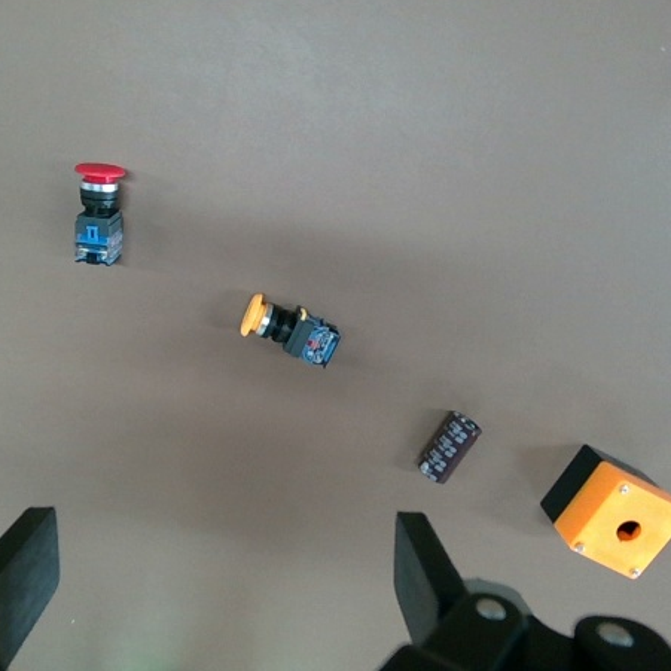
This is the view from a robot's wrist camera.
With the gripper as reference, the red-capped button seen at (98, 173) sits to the left.
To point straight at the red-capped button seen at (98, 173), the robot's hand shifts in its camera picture up.
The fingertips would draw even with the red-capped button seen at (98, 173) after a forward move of 29.9 cm.
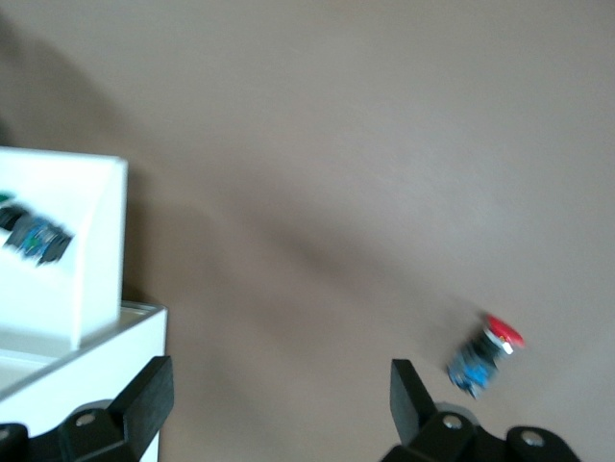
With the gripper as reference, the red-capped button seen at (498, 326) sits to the right.
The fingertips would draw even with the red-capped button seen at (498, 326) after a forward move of 19.6 cm.
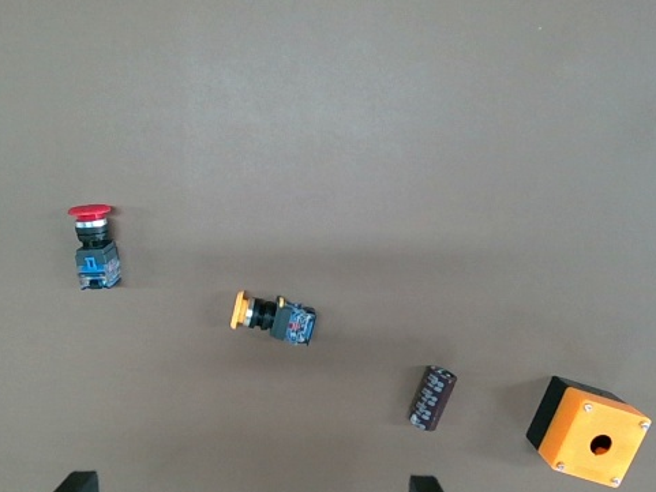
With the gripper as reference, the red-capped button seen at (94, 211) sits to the left.
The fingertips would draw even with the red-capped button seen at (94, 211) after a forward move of 34.1 cm.
